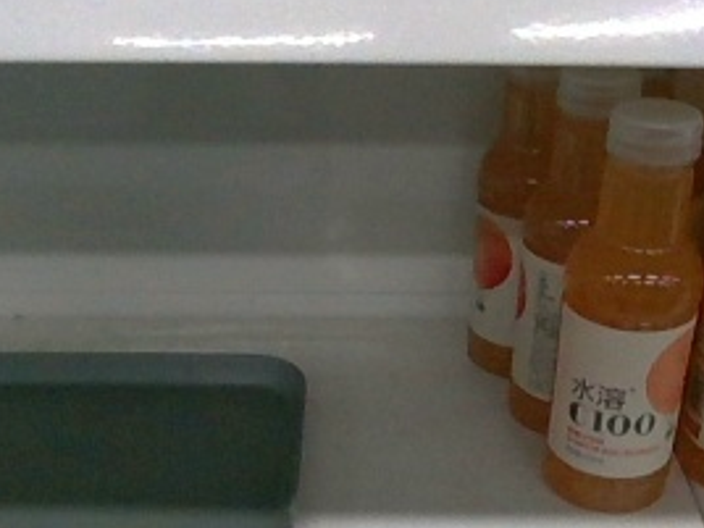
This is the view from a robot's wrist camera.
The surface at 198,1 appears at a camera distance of 0.251 m.
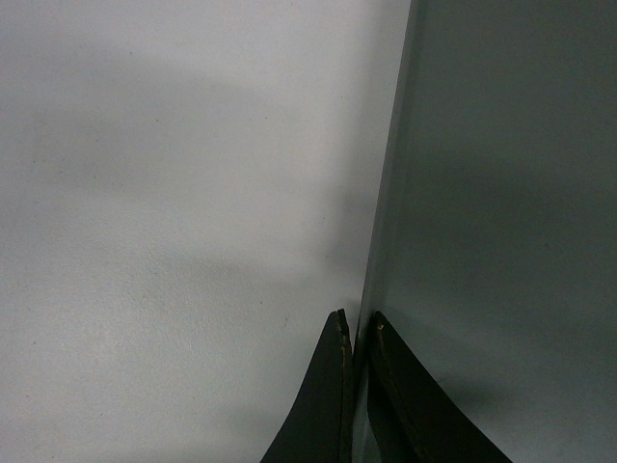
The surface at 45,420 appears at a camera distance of 0.106 m.
